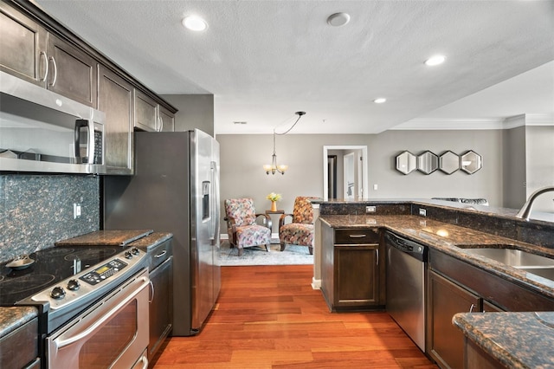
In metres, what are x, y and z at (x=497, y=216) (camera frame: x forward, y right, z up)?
(1.92, 1.67, -0.25)

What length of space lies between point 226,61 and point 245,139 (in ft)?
11.9

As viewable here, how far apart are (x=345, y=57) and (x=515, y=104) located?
4.10m

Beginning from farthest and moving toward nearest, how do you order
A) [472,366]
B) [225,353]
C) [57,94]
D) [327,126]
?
[327,126] → [225,353] → [57,94] → [472,366]

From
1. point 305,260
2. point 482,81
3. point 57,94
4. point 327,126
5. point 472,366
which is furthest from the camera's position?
point 327,126

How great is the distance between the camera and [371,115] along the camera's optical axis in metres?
4.16

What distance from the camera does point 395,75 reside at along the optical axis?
99.0 inches

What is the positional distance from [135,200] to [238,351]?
1.51 metres

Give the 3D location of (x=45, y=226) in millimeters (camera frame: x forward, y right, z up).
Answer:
(1683, -1538, -279)

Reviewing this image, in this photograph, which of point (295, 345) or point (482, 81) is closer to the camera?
point (295, 345)

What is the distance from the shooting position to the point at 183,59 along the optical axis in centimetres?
216

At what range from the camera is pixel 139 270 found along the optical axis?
5.37 ft

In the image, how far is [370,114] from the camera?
4.10 meters

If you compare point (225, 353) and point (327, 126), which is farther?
point (327, 126)

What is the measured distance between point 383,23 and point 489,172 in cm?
581

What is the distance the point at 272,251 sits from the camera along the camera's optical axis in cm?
486

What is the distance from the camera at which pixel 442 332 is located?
168 cm

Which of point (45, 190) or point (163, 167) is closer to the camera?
point (45, 190)

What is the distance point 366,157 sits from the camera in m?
5.80

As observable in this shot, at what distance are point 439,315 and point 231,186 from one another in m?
4.73

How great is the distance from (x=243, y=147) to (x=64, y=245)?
433cm

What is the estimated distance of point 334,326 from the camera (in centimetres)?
236

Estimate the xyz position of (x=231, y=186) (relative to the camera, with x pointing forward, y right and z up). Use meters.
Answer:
(5.84, -1.05, -0.05)
